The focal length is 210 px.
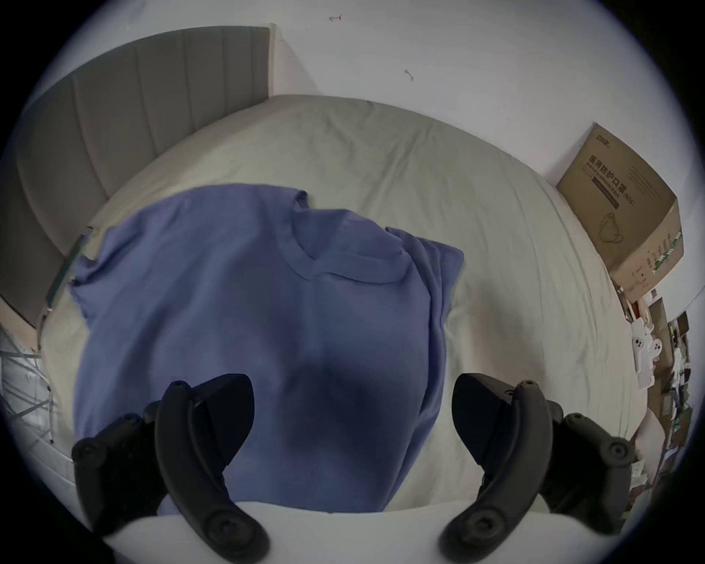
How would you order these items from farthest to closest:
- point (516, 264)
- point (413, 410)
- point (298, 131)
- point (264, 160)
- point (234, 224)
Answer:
point (298, 131)
point (264, 160)
point (516, 264)
point (234, 224)
point (413, 410)

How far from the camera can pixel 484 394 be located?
0.064 m

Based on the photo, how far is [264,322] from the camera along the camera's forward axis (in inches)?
5.61

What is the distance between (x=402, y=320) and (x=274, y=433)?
0.401 ft

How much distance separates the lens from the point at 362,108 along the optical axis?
53.1 cm

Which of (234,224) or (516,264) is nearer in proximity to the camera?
(234,224)

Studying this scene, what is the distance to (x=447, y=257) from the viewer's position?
19.4cm

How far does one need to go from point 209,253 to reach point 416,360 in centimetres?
19.9

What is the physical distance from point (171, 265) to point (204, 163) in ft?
0.752

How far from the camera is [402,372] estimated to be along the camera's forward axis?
0.133 metres

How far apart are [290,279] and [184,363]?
0.112 meters

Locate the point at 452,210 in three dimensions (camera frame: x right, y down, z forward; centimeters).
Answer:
(14.0, -10.1, 26.1)

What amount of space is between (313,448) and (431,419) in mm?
85

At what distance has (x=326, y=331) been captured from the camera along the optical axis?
14.6 centimetres

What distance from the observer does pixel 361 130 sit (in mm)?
385

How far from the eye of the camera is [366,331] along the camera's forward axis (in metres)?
0.146

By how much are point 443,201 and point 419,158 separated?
5.55 inches

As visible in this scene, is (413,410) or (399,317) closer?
(413,410)

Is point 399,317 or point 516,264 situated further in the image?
point 516,264

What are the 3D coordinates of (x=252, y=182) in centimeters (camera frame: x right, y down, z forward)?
(-13.3, -13.3, 23.5)

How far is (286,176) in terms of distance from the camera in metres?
0.248

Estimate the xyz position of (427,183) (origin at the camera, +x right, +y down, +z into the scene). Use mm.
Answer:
(117, -156, 290)

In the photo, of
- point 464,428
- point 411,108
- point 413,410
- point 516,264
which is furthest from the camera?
point 411,108
